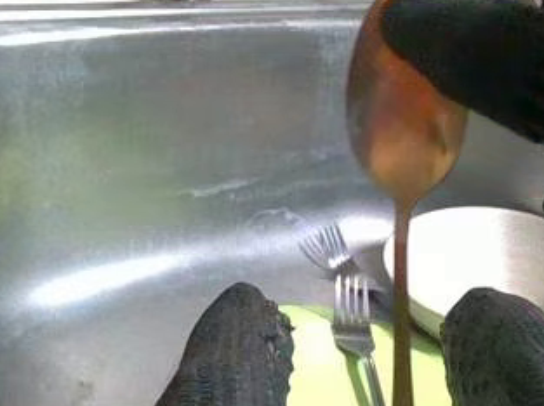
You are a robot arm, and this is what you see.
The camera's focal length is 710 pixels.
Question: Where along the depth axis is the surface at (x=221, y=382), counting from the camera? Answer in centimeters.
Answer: Estimated at 7.5 centimeters.

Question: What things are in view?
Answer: A metal sink, a copper-coloured spoon, forks, a white dish, a light green item and black gripper fingers are in view.

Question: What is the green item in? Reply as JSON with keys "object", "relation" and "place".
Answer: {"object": "green item", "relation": "in", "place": "metal sink"}

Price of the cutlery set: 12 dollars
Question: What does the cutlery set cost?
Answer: The cutlery set costs 12 dollars.

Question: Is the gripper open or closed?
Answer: It looks open.

